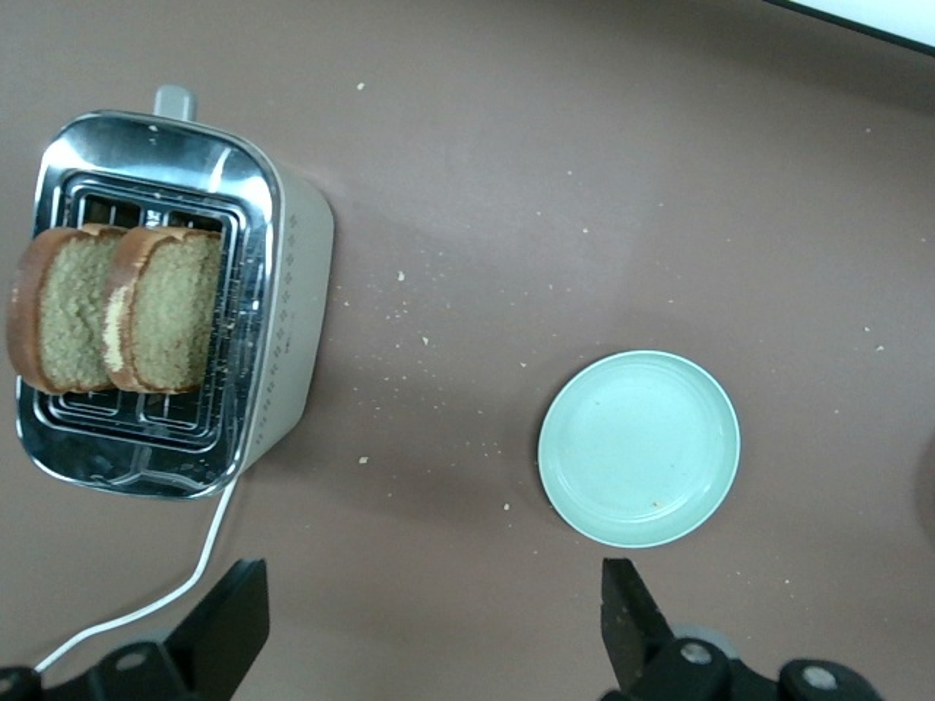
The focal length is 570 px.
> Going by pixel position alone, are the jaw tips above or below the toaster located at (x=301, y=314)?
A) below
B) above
A
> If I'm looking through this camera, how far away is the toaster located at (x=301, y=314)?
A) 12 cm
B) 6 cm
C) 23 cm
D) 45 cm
D
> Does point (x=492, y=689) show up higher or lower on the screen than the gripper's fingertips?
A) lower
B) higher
A
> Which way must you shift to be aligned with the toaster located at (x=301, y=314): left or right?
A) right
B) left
B
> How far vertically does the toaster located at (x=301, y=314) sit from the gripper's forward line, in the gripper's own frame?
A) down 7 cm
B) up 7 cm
B
